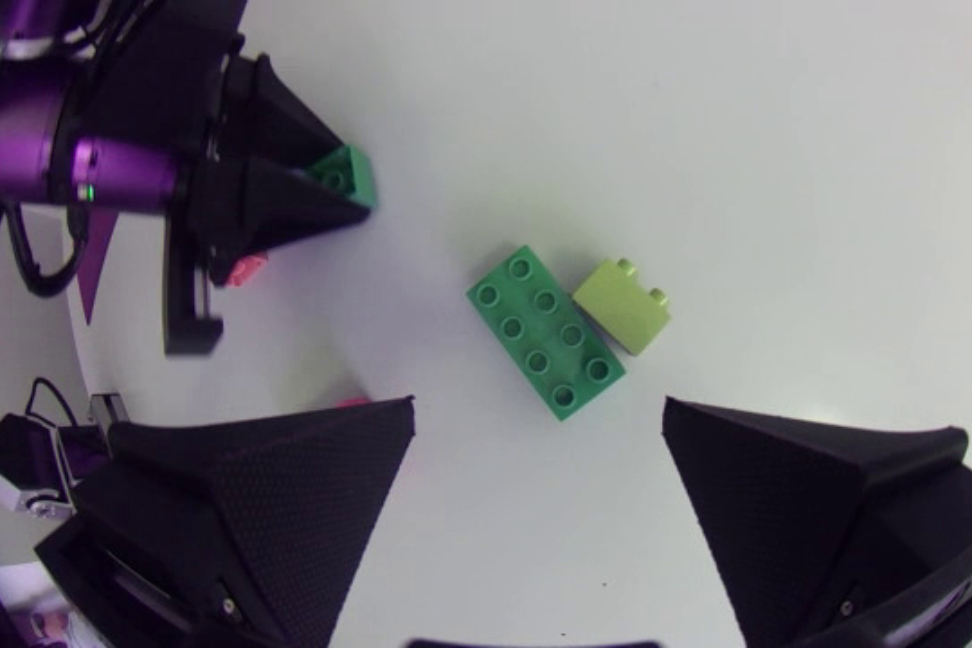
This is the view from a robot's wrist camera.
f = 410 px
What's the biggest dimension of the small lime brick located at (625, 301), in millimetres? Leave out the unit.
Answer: 30
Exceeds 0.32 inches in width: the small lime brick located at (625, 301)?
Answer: yes
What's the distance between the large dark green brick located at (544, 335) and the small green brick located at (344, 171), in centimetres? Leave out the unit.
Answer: 12.7
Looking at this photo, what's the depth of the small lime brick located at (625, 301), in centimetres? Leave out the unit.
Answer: 13.8
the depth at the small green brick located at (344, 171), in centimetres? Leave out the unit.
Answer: 17.7
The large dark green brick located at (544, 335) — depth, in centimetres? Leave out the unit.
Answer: 15.3
